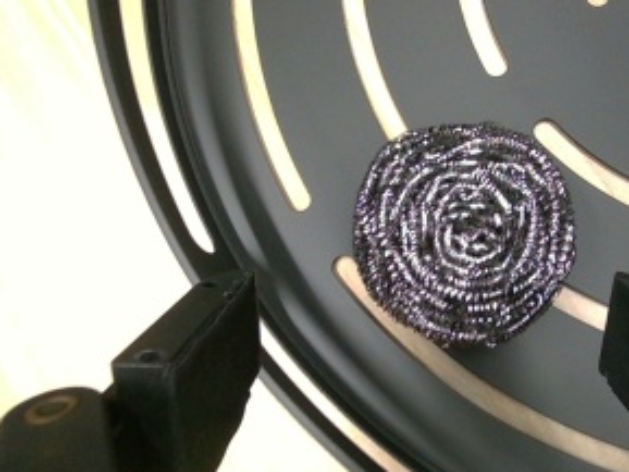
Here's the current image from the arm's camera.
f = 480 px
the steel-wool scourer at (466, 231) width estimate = 0.059m
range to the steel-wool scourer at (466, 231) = 0.120m
